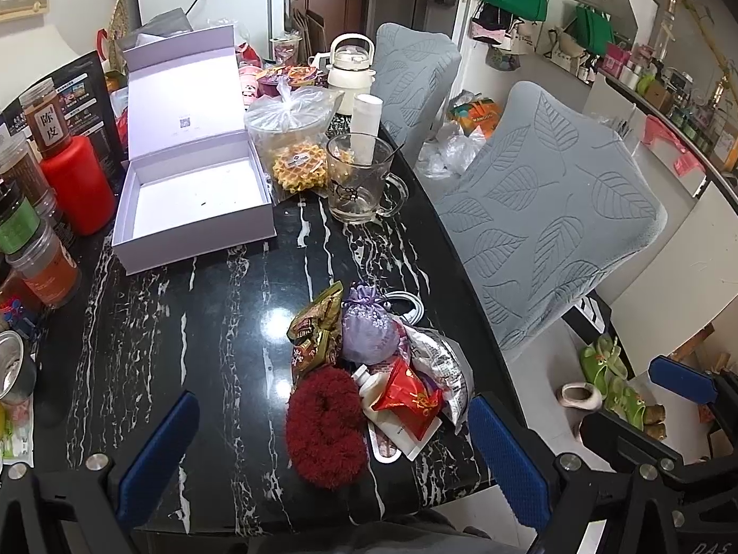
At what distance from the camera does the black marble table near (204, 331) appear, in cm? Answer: It's about 35.5 centimetres away.
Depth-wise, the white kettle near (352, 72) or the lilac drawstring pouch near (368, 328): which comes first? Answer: The lilac drawstring pouch sits closer.
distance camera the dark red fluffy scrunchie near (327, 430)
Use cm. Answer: Depth: 26.2 centimetres.
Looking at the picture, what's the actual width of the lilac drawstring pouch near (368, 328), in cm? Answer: Roughly 5.7 centimetres.
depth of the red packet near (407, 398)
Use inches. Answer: Estimated at 10.7 inches.
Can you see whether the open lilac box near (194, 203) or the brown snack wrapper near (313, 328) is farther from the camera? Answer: The open lilac box, I'd say.
